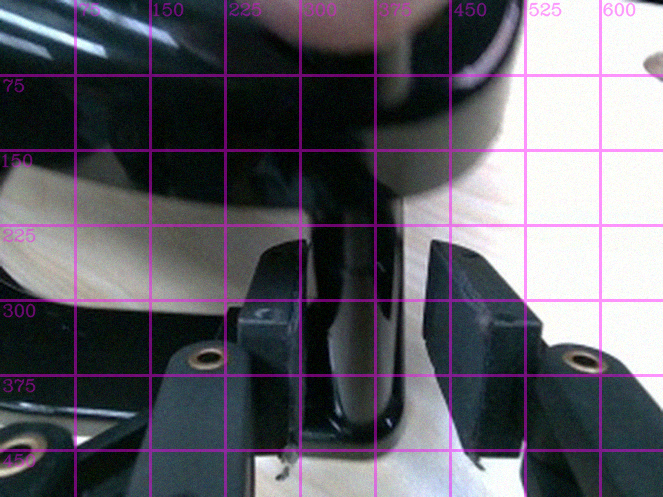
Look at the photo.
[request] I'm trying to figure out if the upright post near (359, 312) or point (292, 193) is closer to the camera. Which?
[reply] point (292, 193)
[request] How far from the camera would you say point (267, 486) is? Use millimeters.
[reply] 130 millimeters
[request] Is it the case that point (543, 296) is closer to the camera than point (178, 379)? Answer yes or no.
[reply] no
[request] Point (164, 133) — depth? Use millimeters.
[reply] 70 millimeters
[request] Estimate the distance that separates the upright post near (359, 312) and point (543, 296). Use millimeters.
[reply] 111 millimeters
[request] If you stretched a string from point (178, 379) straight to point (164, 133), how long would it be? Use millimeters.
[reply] 35 millimeters
